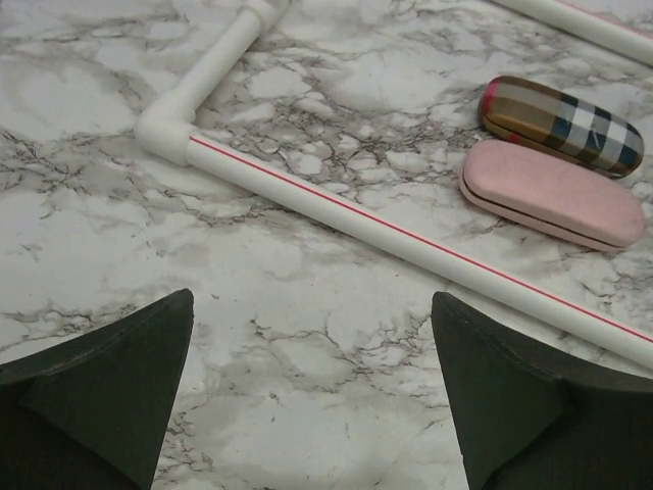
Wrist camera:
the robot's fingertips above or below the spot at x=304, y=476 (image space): above
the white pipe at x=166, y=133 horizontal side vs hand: left
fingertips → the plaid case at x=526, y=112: 12.7 inches
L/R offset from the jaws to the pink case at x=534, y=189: right by 7.0 inches
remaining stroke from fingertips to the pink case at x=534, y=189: 6.7 inches
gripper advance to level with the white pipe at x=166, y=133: 7.3 inches
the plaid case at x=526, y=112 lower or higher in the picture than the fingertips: higher
